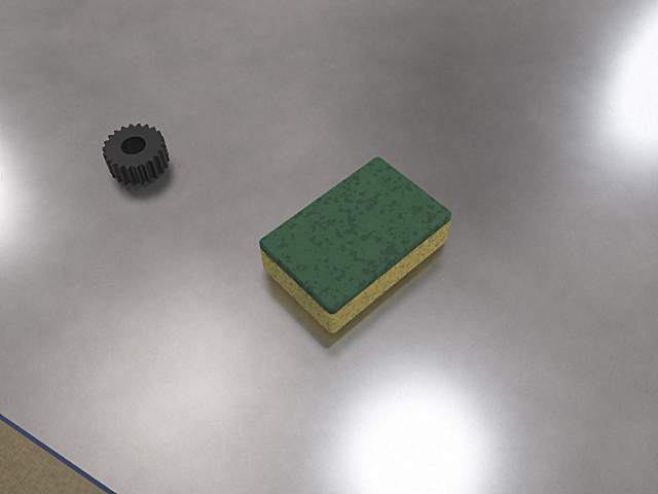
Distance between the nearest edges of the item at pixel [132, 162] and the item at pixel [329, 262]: 94 mm
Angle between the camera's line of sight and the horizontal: 55°
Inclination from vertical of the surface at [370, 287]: 1°
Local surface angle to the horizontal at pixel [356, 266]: 0°
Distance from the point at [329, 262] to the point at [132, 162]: 142 mm
